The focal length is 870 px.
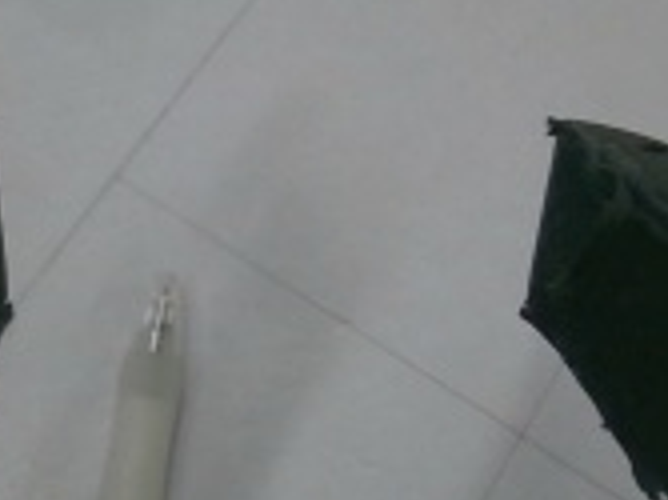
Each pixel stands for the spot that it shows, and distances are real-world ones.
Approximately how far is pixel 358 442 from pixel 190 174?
0.06 metres

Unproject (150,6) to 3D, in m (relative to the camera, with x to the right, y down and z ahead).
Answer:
(-0.040, -0.053, 0.186)

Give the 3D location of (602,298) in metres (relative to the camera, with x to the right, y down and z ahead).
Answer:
(0.030, 0.006, 0.103)

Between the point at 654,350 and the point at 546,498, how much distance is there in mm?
76

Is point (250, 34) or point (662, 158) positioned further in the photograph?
point (250, 34)

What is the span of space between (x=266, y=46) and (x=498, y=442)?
0.304 feet

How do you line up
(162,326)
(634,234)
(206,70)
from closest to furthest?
1. (634,234)
2. (162,326)
3. (206,70)

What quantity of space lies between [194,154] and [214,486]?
6.6cm

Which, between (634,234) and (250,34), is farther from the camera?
(250,34)

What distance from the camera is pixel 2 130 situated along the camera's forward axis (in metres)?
0.17

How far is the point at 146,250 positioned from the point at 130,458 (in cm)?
4.1

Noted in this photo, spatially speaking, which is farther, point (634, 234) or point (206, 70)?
point (206, 70)

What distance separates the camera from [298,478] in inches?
6.24

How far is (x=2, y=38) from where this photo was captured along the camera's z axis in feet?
0.59

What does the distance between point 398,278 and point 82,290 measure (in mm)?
62

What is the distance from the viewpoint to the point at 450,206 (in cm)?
17.7

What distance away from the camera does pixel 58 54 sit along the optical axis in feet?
0.59

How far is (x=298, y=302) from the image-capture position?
0.553 ft

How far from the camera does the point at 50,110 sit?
176 millimetres

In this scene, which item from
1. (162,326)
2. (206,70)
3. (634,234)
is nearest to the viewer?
(634,234)

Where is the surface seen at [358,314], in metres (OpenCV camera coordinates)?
(0.004, 0.012, 0.169)

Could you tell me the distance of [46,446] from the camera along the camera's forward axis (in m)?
0.15

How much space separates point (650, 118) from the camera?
0.19 metres
